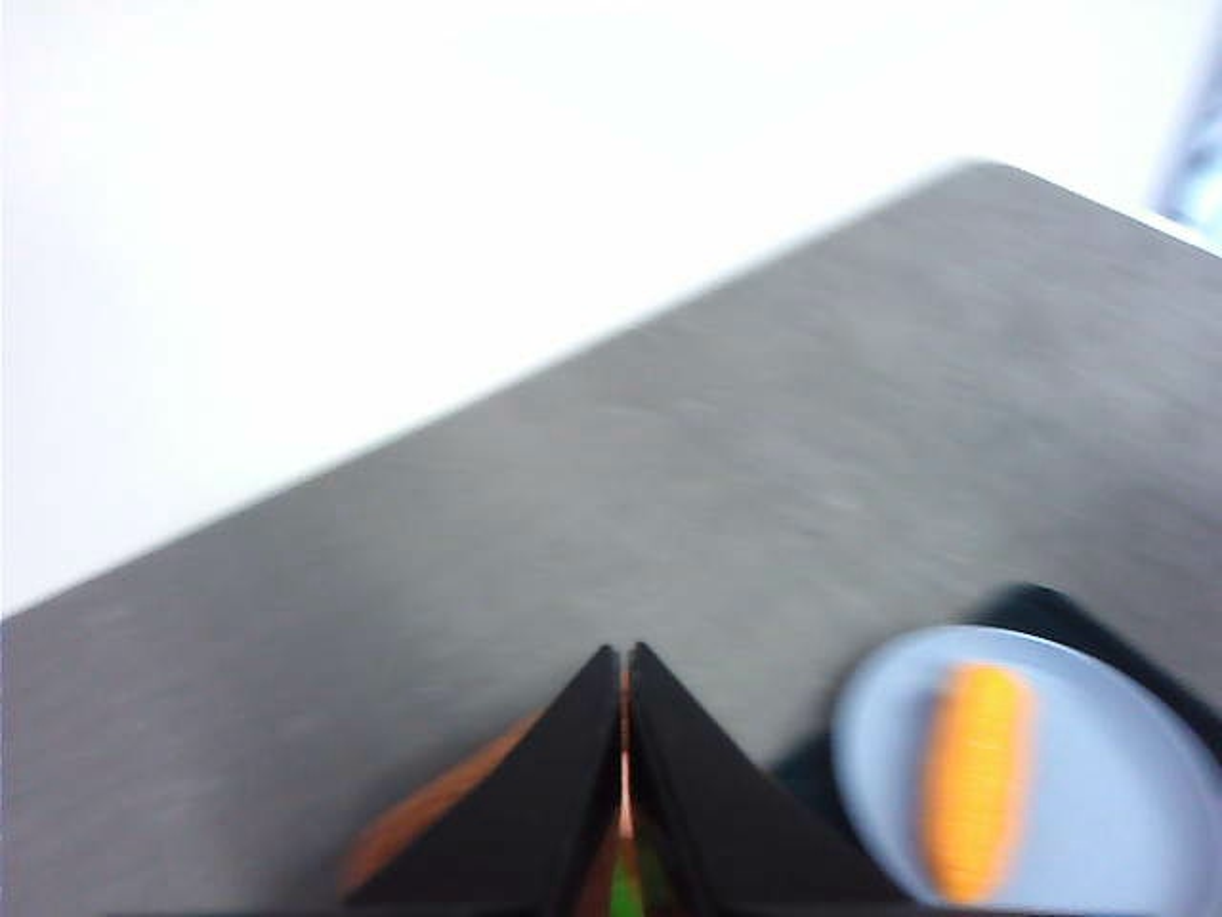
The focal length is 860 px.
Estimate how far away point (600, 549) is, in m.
0.653
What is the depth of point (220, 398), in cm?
63.1
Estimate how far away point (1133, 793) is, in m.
0.502
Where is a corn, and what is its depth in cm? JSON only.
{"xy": [974, 801], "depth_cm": 47.0}
